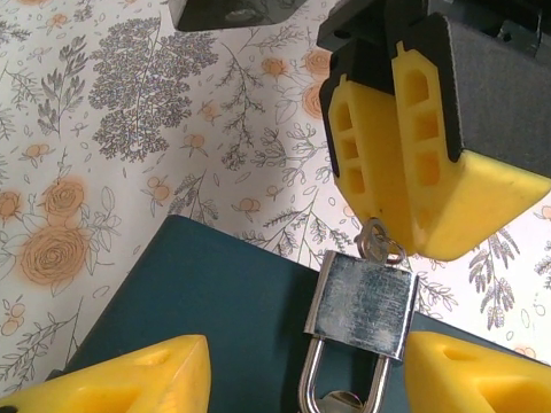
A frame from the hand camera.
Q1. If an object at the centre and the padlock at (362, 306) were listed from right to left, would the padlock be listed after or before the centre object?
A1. before

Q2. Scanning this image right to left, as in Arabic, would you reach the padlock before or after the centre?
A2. before

